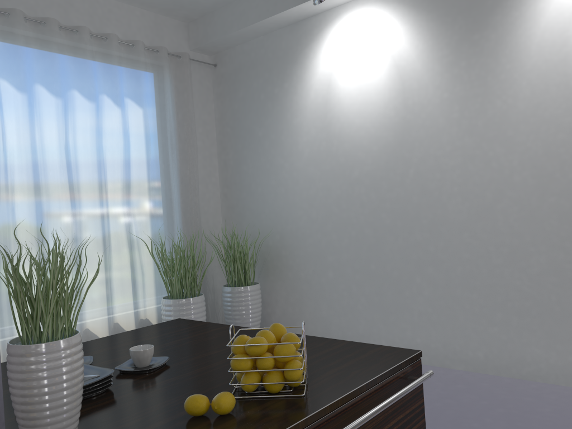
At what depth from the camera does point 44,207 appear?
4.11m

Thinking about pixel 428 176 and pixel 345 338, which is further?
pixel 345 338

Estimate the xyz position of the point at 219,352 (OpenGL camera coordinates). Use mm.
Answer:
(-239, -492, -1771)

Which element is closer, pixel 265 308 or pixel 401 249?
pixel 401 249

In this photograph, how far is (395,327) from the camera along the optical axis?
14.1ft

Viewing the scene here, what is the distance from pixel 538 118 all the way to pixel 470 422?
2110mm

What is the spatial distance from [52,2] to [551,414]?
4.93m

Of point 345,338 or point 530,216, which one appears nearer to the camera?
point 530,216

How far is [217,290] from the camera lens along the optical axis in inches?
219

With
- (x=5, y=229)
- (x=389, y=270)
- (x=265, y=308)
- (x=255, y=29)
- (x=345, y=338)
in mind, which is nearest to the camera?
(x=5, y=229)

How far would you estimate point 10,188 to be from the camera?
3.91 m

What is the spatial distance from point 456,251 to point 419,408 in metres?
2.53

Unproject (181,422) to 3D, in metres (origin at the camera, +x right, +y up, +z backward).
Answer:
(-0.25, -0.49, -1.17)

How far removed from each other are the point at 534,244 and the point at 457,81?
1365 millimetres

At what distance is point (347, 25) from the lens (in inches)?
177

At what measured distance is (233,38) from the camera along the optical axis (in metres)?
5.17

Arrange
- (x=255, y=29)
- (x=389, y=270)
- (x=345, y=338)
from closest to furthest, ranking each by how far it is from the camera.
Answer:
(x=389, y=270) → (x=345, y=338) → (x=255, y=29)

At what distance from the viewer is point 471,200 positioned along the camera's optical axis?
12.6 feet

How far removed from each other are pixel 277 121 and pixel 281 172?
1.71ft

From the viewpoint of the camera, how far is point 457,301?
394 centimetres

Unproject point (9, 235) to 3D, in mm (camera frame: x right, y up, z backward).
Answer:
(-2169, -164, -3881)

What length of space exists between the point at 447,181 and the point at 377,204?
25.8 inches

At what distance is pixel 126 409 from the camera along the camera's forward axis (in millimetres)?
1281
